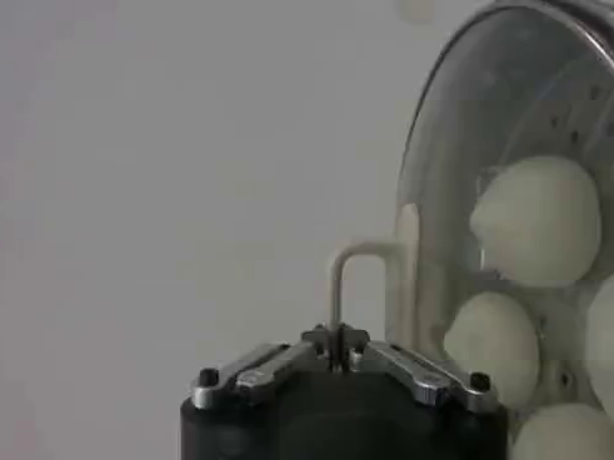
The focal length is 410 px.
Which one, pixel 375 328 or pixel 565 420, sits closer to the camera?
pixel 565 420

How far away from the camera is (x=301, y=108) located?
0.52 meters

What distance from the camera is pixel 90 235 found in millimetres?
507

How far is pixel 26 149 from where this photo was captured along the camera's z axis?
49.6 cm

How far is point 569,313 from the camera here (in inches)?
9.16

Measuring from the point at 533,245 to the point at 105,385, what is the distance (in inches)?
20.60

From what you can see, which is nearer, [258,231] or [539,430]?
[539,430]

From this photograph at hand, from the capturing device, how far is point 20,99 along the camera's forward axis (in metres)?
0.49

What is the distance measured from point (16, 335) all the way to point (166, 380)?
7.56 inches

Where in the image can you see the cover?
[408, 270]

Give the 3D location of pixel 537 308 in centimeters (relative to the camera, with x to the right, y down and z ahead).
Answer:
(14.9, 5.1, 26.4)

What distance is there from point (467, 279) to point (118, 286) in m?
0.41

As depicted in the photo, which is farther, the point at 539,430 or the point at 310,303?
the point at 310,303

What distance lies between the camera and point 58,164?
499 millimetres

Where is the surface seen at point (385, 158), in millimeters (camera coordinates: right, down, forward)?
(100, -91, 523)

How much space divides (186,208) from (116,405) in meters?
0.27

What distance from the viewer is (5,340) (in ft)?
1.68

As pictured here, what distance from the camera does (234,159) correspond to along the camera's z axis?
1.690 feet
